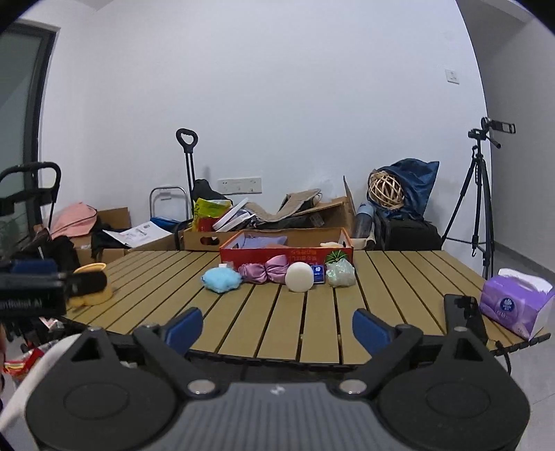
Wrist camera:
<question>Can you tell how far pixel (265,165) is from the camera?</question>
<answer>Roughly 137 cm.</answer>
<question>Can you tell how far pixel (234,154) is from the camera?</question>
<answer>Roughly 138 cm.</answer>
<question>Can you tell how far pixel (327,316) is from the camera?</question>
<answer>Roughly 44 cm.</answer>
